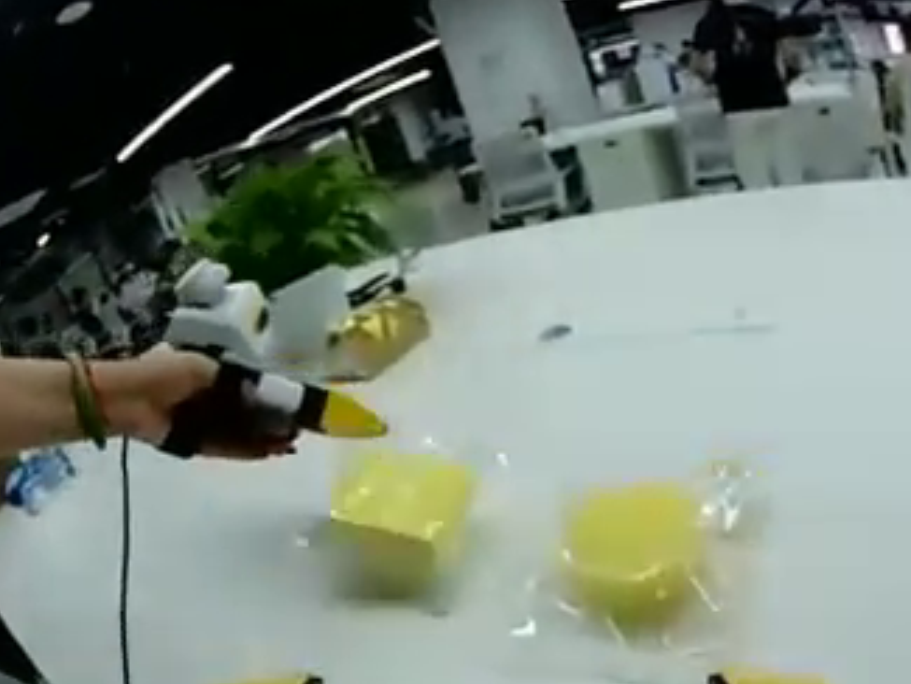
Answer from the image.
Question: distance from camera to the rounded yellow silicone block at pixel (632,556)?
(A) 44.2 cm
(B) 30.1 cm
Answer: B

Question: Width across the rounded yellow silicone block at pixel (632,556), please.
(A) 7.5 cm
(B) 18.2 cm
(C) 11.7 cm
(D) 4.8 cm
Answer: A

